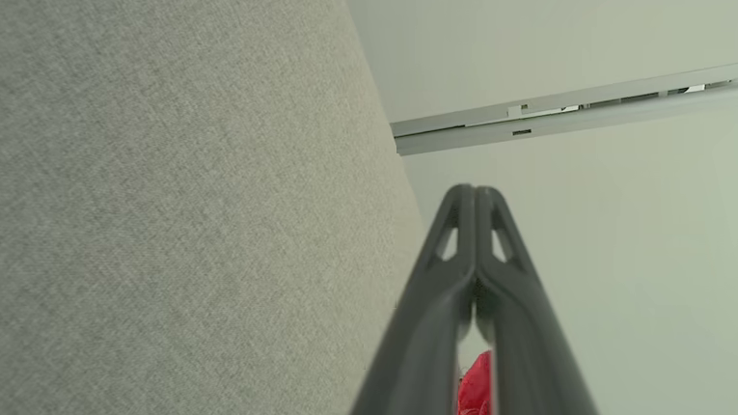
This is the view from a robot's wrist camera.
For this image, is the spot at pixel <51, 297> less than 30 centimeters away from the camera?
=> Yes.
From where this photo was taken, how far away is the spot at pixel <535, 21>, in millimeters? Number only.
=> 662
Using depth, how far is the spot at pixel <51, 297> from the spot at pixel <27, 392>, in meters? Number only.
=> 0.028
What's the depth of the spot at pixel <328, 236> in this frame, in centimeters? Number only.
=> 31.8
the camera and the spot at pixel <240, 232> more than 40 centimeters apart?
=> No.
